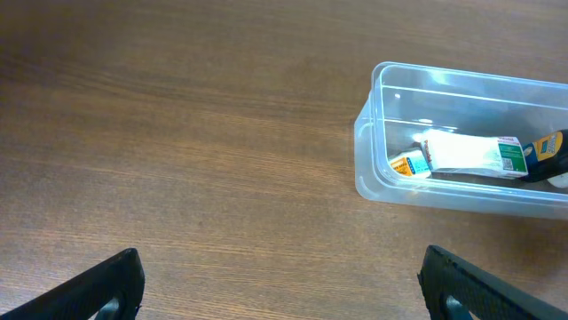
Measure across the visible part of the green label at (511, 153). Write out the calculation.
Physical size ~ 3.2 cm
Edges: (509, 144), (515, 170)
Apparent size = sqrt((515 - 509)**2 + (170 - 144)**2) = 27 px
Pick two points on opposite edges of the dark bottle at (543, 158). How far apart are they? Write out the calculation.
Physical size ~ 5.0 cm
Edges: (543, 138), (543, 179)
Apparent size = 179 - 138 = 41 px
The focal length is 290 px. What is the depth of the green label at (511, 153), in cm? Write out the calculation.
Depth = focal length * physical size / apparent size = 290 * 3.2 / 27 = 34.4 cm
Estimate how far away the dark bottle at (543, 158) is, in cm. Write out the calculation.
Depth = focal length * physical size / apparent size = 290 * 5.0 / 41 = 35.4 cm
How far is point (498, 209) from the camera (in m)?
0.35
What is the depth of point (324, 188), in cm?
34.6
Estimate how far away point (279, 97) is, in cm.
38.8
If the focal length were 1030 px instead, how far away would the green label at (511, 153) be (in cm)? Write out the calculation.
Depth = focal length * physical size / apparent size = 1030 * 3.2 / 27 = 122.1 cm
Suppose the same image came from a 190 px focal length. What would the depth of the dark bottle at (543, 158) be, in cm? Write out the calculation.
Depth = focal length * physical size / apparent size = 190 * 5.0 / 41 = 23.2 cm
